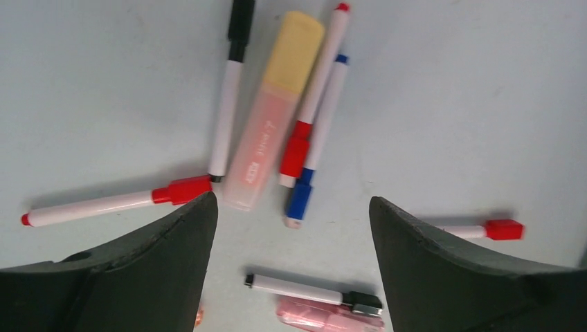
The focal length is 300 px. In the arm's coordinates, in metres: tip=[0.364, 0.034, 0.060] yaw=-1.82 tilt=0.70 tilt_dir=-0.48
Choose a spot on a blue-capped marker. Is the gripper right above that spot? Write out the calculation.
Blue-capped marker: pixel (302, 189)
Where the gripper would land: (281, 185)
Offset right in the picture ≈ 0.012 m
Offset up in the picture ≈ -0.003 m
Picture right, in the arm's axes = (cos(yaw), sin(yaw)) = (cos(-1.82), sin(-1.82)) = (-0.247, -0.969)
Picture up, in the arm's axes = (-sin(yaw), cos(yaw)) = (0.969, -0.247)
Move = offset right × picture right + offset up × picture up = 0.012 × (-0.247, -0.969) + (-0.003) × (0.969, -0.247) = (-0.006, -0.011) m
Target = tip + move = (0.364, 0.034) + (-0.006, -0.011) = (0.358, 0.023) m
Length of the move = √((-0.006)² + (-0.011)²) = 0.013 m
Lined up (within 0.02 m)? 0.013 < 0.02, so yes
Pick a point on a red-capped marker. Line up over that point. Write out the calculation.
Red-capped marker: pixel (184, 189)
Where the gripper would land: (281, 185)
Offset right in the picture ≈ -0.058 m
Offset up in the picture ≈ 0.001 m
Picture right, in the arm's axes = (cos(yaw), sin(yaw)) = (cos(-1.82), sin(-1.82)) = (-0.247, -0.969)
Picture up, in the arm's axes = (-sin(yaw), cos(yaw)) = (0.969, -0.247)
Move = offset right × picture right + offset up × picture up = -0.058 × (-0.247, -0.969) + 0.001 × (0.969, -0.247) = (0.015, 0.056) m
Target = tip + move = (0.364, 0.034) + (0.015, 0.056) = (0.379, 0.090) m
Length of the move = √(0.015² + 0.056²) = 0.058 m
Lined up before moving (within 0.02 m)? 0.058 ≥ 0.02, so no
